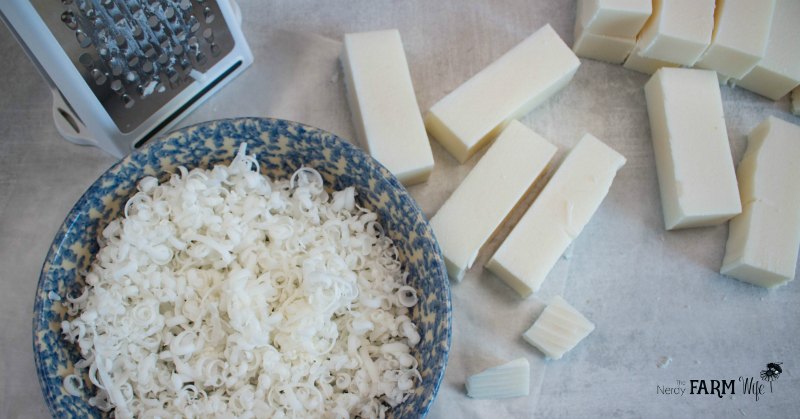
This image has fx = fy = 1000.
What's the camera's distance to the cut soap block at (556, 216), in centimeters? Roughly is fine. 53 cm
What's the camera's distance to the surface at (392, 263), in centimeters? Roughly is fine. 49 cm
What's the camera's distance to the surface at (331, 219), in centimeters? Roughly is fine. 49 cm
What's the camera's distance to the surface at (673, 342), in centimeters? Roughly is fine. 53 cm
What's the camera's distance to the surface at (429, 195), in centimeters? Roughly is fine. 55 cm
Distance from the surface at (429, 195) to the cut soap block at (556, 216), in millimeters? 70 mm
